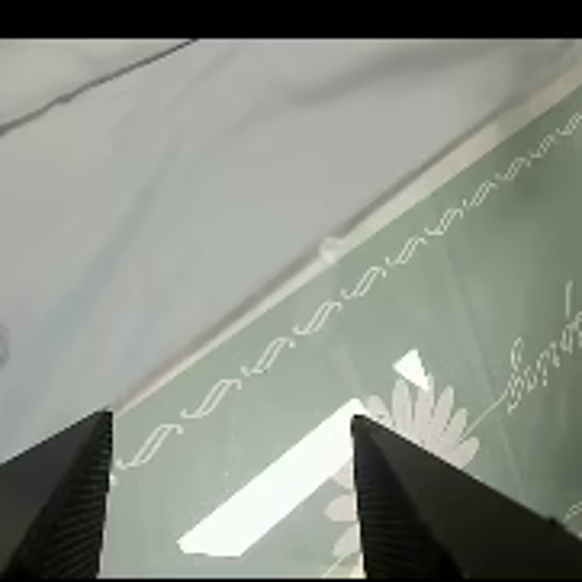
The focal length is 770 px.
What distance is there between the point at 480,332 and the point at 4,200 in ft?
0.947

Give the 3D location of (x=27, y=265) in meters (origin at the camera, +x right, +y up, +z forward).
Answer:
(-0.096, 0.010, 0.278)

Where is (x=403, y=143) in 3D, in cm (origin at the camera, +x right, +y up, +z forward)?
(5.9, 7.7, 41.2)

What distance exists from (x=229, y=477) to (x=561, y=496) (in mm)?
274

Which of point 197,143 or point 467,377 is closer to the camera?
point 197,143

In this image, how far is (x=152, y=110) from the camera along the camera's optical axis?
1.018 feet

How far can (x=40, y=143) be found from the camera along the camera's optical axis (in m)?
0.280

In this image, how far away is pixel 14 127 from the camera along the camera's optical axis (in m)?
0.273

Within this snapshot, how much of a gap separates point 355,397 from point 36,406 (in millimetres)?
169

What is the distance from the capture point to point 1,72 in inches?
10.57

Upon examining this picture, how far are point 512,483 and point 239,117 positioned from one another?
0.945ft

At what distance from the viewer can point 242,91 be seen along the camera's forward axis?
34.1 centimetres

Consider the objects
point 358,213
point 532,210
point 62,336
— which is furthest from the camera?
point 532,210

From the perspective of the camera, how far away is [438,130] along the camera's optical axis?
16.94 inches

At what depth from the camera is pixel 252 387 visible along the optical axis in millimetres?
349

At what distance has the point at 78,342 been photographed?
29.2 cm

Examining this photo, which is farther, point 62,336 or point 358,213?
point 358,213

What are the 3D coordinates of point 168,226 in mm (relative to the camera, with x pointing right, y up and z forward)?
(-50, 27, 317)

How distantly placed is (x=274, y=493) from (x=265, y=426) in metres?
0.033

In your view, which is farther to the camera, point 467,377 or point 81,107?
point 467,377

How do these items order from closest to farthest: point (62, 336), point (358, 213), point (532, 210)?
point (62, 336)
point (358, 213)
point (532, 210)

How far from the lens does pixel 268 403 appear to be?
355mm
